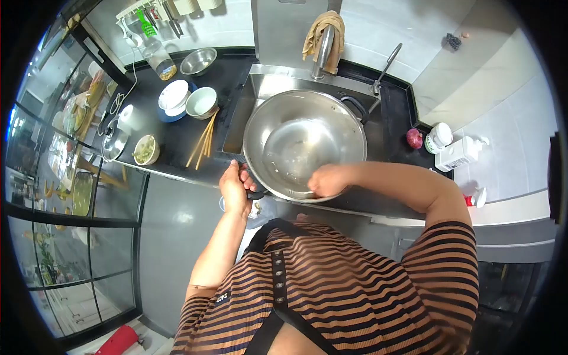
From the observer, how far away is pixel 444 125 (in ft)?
1.497

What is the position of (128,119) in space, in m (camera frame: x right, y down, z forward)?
(-0.652, -0.245, 0.523)

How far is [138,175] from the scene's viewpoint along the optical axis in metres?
1.203

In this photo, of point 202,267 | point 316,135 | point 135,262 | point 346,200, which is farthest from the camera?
point 135,262

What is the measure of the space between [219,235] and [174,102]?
0.561 metres

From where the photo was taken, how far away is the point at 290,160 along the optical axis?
0.485 m

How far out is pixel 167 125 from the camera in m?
0.609

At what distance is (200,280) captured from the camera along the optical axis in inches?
11.46

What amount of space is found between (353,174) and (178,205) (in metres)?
1.329

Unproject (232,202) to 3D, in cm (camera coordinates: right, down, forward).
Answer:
(-9.3, 4.3, 31.9)

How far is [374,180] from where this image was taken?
0.896 feet

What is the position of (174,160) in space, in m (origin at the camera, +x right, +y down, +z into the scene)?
(-0.396, -0.064, 0.570)

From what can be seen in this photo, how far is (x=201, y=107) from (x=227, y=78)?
18.4 cm

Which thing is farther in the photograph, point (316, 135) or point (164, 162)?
point (164, 162)

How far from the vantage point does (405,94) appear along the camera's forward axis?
25.03 inches

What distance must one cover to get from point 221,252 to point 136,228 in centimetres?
147.1

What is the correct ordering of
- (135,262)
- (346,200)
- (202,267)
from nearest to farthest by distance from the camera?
1. (202,267)
2. (346,200)
3. (135,262)

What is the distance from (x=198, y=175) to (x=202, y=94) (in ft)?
0.946

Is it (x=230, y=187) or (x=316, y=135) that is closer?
(x=230, y=187)

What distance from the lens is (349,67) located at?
2.070 feet

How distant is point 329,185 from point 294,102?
233 mm

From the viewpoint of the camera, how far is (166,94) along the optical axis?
0.566 metres
